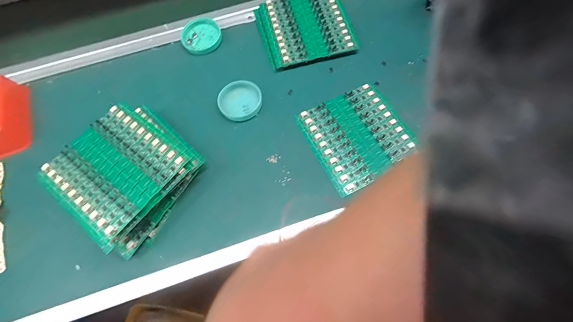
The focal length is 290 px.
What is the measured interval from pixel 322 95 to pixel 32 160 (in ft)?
1.431

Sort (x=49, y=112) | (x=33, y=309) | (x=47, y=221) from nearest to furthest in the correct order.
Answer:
(x=33, y=309), (x=47, y=221), (x=49, y=112)

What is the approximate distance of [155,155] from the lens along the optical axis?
358 mm

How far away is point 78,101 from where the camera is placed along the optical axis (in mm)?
463

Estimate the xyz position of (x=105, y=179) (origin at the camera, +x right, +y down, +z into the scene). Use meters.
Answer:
(-0.215, 0.022, 0.346)

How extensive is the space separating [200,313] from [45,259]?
0.668 m

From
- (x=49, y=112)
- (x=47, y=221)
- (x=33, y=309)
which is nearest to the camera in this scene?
(x=33, y=309)

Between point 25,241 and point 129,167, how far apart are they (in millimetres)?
176

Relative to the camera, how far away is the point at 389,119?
423mm

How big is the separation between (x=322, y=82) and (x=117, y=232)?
0.342 m

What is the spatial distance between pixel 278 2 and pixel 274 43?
85 millimetres

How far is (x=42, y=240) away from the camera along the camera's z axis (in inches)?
14.70

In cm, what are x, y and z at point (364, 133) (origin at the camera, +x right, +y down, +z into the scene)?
(11.0, -3.9, 41.2)

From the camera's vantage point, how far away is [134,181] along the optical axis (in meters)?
0.346

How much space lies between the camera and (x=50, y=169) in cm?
35.4

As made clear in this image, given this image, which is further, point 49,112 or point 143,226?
point 49,112

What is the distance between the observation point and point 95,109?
0.462 m

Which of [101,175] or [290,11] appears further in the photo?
[290,11]

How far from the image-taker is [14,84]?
1.482 feet

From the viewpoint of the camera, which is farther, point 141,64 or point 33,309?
point 141,64

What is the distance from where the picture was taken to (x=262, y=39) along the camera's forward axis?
19.38 inches

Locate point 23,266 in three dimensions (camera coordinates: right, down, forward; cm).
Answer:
(-32.6, 13.1, 36.2)

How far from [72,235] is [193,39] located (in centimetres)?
34.7
